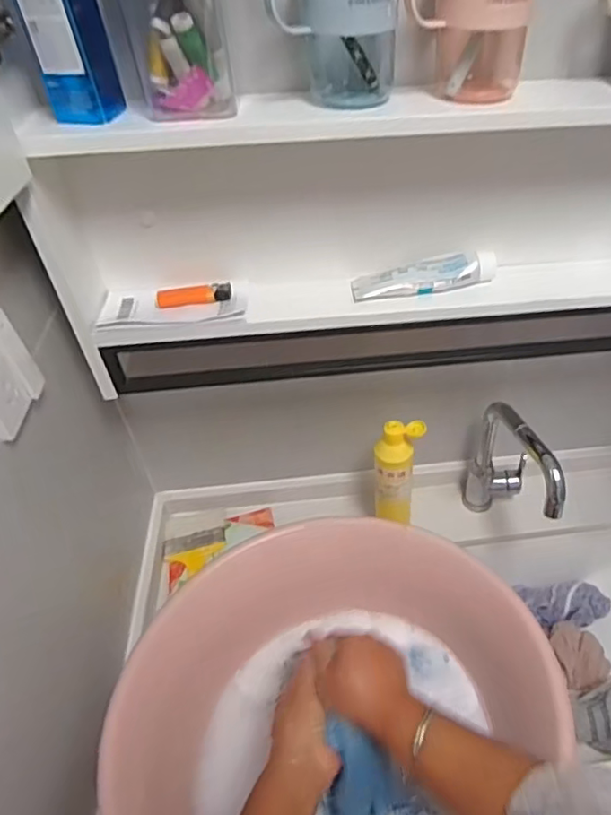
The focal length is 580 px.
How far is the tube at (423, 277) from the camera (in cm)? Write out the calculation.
Endpoints: (351, 292), (496, 263)
Actual span ≈ 17.1 cm
Apparent span = √((496 - 351)² + (292 - 263)²) = 148 px
Depth = focal length × actual span / apparent span = 580 × 17.1 / 148 = 67.0 cm
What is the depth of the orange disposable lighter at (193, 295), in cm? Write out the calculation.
Endpoints: (155, 300), (232, 290)
Actual span ≈ 8.7 cm
Apparent span = √((232 - 155)² + (300 - 290)²) = 78 px
Depth = focal length × actual span / apparent span = 580 × 8.7 / 78 = 64.7 cm
